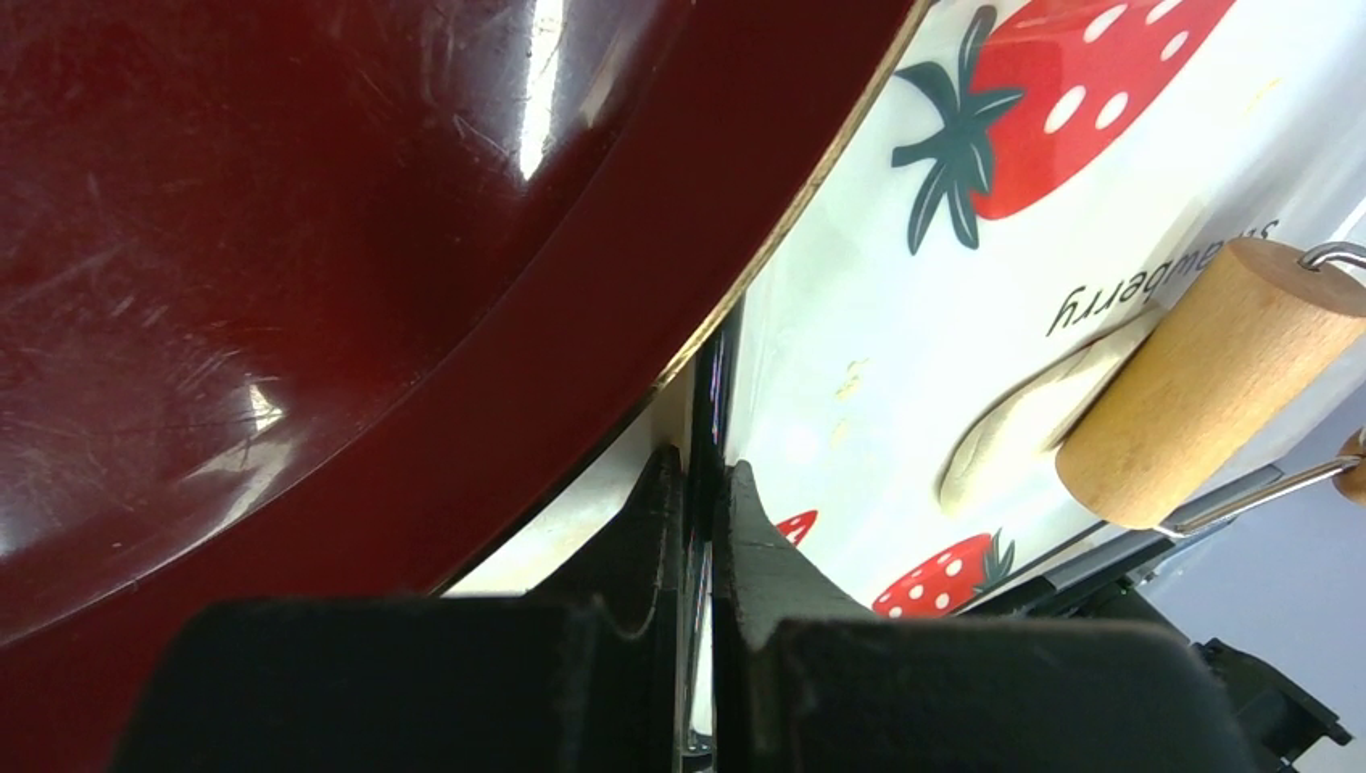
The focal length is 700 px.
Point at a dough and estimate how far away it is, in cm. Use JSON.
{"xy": [1007, 432], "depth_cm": 22.4}
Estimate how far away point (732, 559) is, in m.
0.09
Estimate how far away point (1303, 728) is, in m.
0.42
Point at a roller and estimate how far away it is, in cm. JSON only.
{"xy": [1200, 387], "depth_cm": 22.0}
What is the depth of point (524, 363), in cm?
10.1
